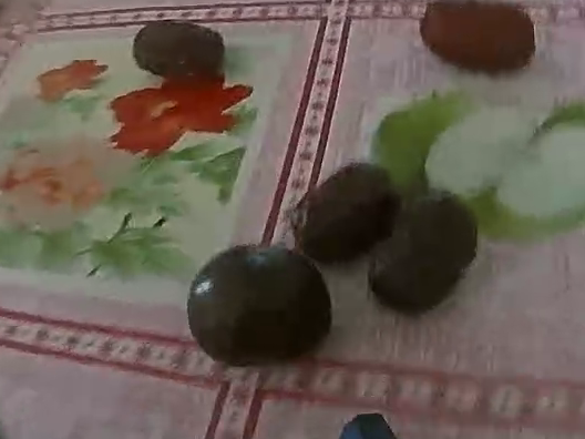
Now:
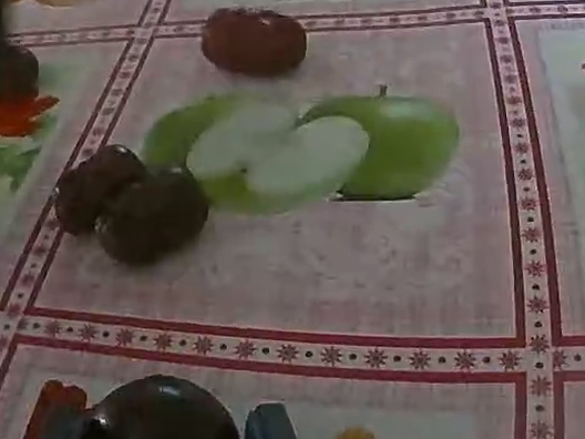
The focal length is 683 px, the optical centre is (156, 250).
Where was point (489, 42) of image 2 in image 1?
out of view
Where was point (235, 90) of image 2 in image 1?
[459, 88]
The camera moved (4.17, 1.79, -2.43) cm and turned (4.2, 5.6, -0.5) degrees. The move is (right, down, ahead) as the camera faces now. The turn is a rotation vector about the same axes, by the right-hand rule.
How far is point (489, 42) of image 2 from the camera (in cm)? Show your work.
Same point in image 1: out of view, so can't triangulate
Depth by eye ~ 17.9 cm
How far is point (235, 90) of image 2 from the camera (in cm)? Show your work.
Same point in image 1: (459, 88)
Lens distortion: too large to triangulate
Depth by eye ~ 20.1 cm
